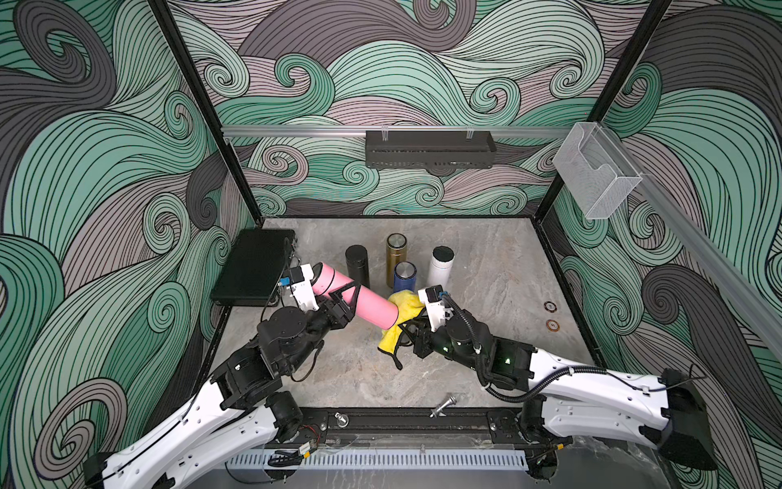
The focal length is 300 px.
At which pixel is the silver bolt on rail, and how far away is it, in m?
(439, 410), 0.765 m
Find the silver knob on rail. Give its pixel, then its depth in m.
(343, 421), 0.725 m
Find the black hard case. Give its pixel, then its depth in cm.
(246, 250), 105.3 cm
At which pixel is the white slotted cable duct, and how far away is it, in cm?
(219, 460), 55.0 cm
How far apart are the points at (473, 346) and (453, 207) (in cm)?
82.5
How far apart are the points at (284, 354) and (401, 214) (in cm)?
89.1
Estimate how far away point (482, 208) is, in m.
1.256
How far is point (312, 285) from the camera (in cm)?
56.8
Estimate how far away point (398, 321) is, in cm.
67.3
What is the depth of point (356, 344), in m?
0.897
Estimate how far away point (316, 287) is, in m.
0.572
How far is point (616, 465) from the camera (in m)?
0.701
